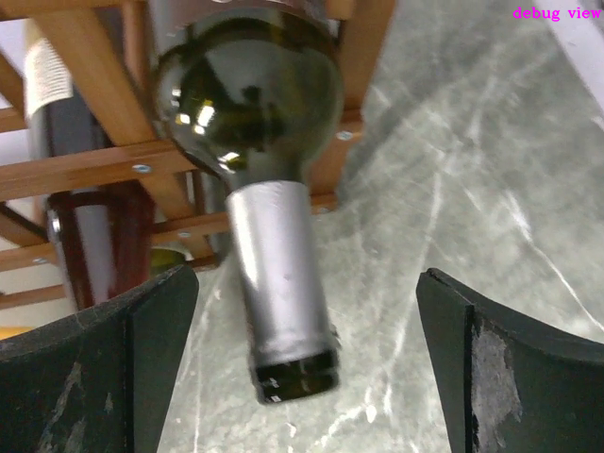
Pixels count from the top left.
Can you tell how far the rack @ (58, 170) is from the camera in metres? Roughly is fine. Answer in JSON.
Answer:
{"value_m": 0.20}
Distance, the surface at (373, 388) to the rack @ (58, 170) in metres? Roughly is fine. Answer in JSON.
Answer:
{"value_m": 0.23}
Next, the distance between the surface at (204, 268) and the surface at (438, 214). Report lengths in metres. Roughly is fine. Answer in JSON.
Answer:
{"value_m": 0.24}
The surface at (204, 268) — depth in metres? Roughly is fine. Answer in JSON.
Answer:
{"value_m": 0.40}
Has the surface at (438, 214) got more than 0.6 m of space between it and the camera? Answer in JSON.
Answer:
{"value": false}
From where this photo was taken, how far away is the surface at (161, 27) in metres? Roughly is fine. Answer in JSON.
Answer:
{"value_m": 0.15}
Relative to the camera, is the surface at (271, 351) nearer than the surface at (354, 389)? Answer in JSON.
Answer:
{"value": true}
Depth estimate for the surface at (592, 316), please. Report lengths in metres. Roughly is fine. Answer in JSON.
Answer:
{"value_m": 0.20}
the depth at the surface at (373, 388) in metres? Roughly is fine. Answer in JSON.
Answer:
{"value_m": 0.28}
